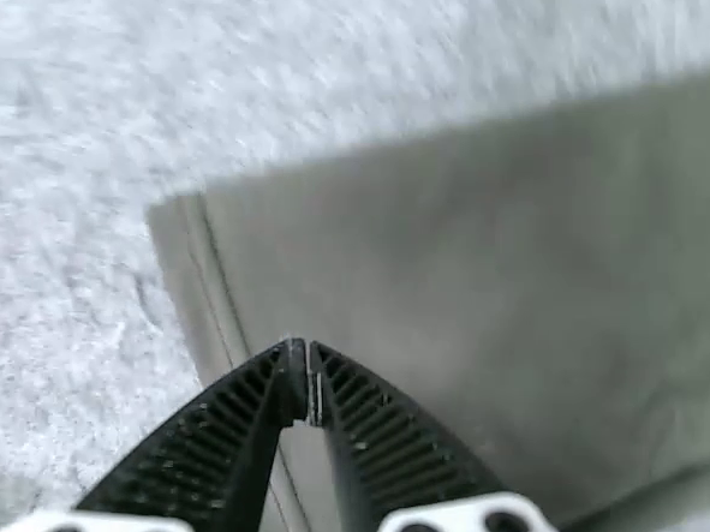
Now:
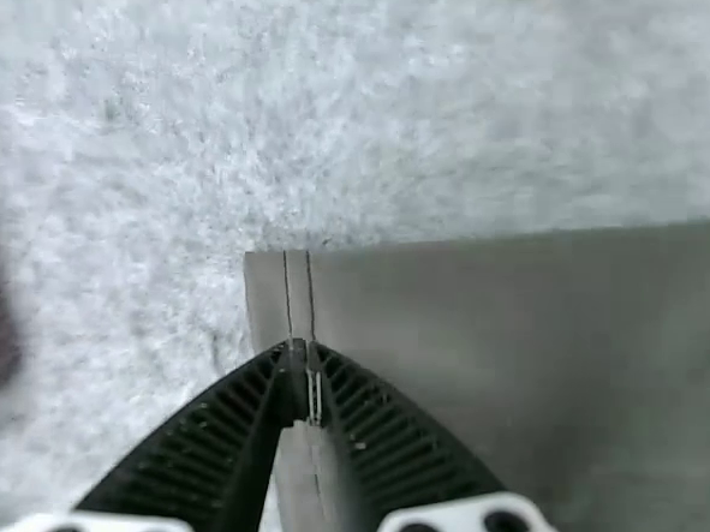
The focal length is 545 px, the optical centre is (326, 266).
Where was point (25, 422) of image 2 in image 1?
out of view
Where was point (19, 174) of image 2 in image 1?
out of view
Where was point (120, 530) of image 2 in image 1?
on the gripper
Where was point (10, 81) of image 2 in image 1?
out of view
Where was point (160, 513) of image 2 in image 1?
on the gripper
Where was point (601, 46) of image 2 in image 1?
out of view
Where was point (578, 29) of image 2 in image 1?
out of view
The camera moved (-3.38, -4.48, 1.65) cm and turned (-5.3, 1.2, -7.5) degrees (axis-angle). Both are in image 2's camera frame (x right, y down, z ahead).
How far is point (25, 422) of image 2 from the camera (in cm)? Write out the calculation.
Match in image 1: out of view, so can't triangulate
Depth by eye ~ 18.1 cm
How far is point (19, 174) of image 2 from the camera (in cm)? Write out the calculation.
Match in image 1: out of view, so can't triangulate
Depth by eye ~ 16.8 cm
